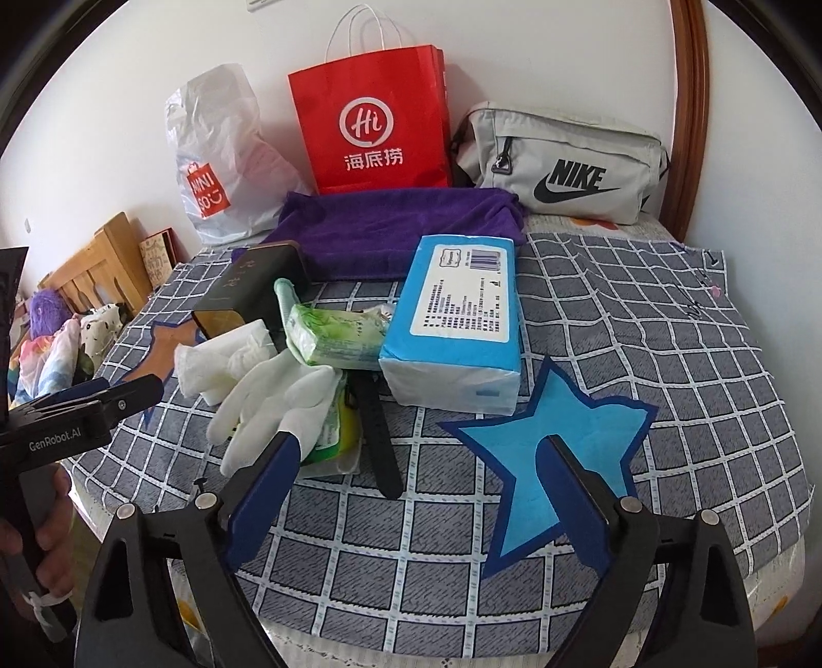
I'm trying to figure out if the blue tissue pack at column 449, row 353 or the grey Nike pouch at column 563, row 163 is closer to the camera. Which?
blue tissue pack
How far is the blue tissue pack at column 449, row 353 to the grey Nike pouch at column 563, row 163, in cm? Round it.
38
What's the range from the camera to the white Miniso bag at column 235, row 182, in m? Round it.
0.39
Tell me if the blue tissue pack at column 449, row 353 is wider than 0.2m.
no
